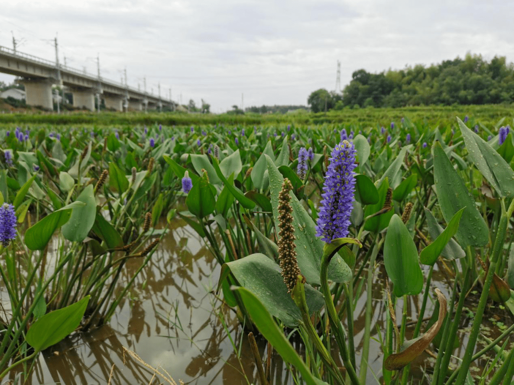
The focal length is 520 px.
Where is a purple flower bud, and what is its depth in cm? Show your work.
Pixel: (338, 194)
Edges: (328, 242), (346, 140)
Size in pixels = sqrt((346 - 328)^2 + (242 - 140)^2) = 104 px
Actual size ≈ 11.7 cm
Distance from the camera = focal length * actual size / size in pixels = 520 * 11.7 / 104 = 58.5 cm
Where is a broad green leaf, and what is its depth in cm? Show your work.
Pixel: (306, 235)
Edges: (265, 155), (333, 281)
Size in pixels = sqrt((333 - 265)^2 + (281 - 155)^2) = 143 px
Actual size ≈ 18.3 cm
Distance from the camera = focal length * actual size / size in pixels = 520 * 18.3 / 143 = 66.5 cm
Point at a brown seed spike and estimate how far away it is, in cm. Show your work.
Pixel: (287, 238)
Edges: (284, 179), (289, 292)
Size in pixels = sqrt((289 - 284)^2 + (292 - 179)^2) = 113 px
Actual size ≈ 11.8 cm
Distance from the camera = focal length * actual size / size in pixels = 520 * 11.8 / 113 = 54.3 cm
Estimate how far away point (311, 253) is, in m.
0.658
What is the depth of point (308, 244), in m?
0.660
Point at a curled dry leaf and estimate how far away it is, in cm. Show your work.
Pixel: (418, 342)
Edges: (393, 370), (445, 297)
Size in pixels = sqrt((445 - 393)^2 + (370 - 297)^2) = 90 px
Actual size ≈ 10.7 cm
Distance from the camera = focal length * actual size / size in pixels = 520 * 10.7 / 90 = 61.8 cm
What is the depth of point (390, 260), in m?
0.721
